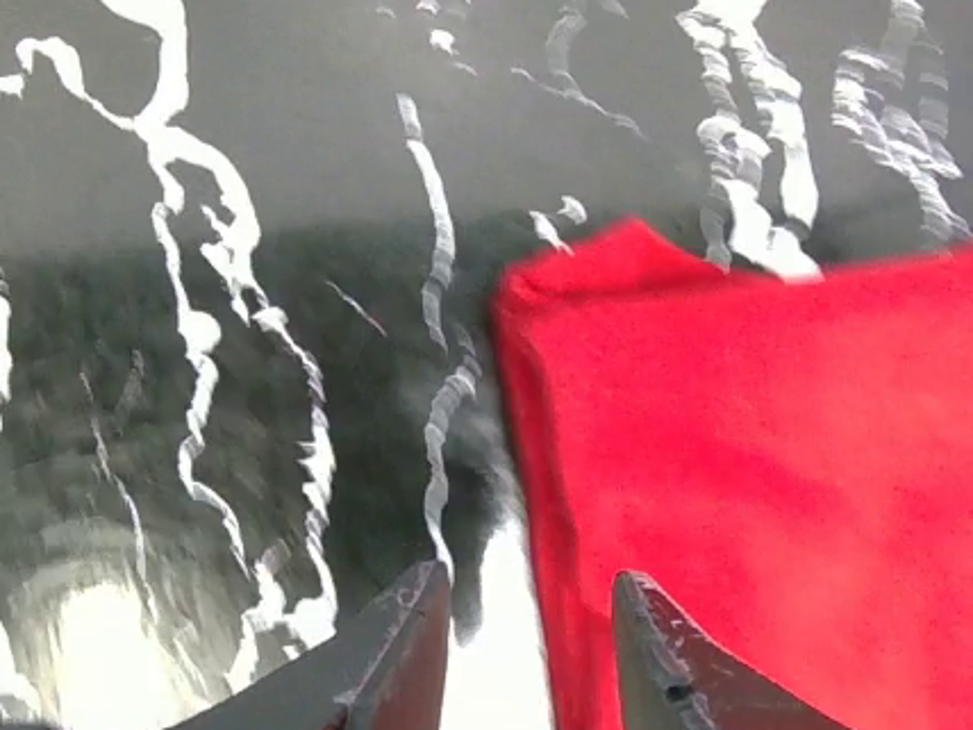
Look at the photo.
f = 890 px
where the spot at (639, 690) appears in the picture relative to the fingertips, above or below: below
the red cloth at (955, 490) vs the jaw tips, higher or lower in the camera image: higher
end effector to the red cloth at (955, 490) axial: 5 centimetres
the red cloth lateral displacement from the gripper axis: right by 10 centimetres
